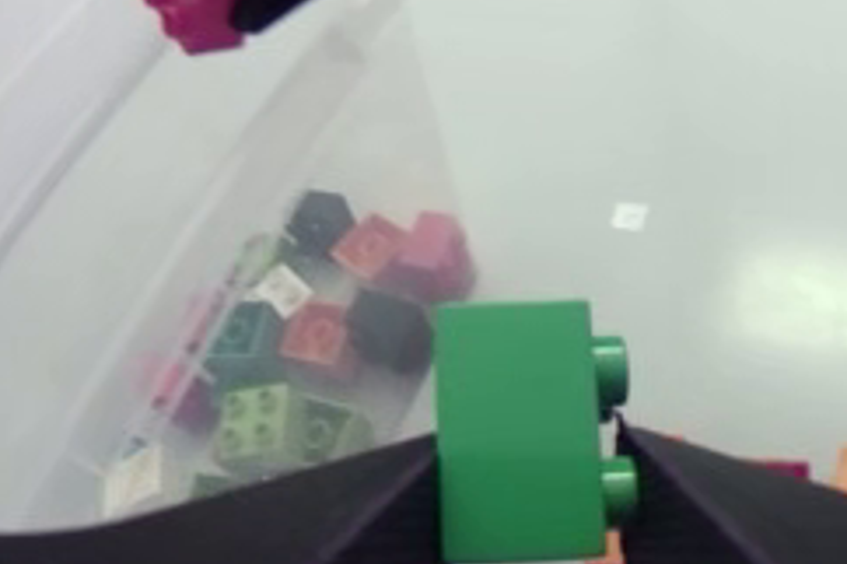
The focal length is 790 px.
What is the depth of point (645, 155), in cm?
41.1
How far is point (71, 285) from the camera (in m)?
0.322
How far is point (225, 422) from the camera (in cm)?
22.3
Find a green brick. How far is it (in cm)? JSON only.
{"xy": [523, 425], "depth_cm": 8.8}
